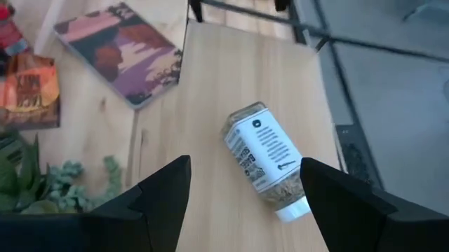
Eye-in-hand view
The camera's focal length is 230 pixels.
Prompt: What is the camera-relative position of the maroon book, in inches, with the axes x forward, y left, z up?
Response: (16.9, 7.8, 6.2)

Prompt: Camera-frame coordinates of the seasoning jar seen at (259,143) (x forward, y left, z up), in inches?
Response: (8.1, -1.2, -0.6)

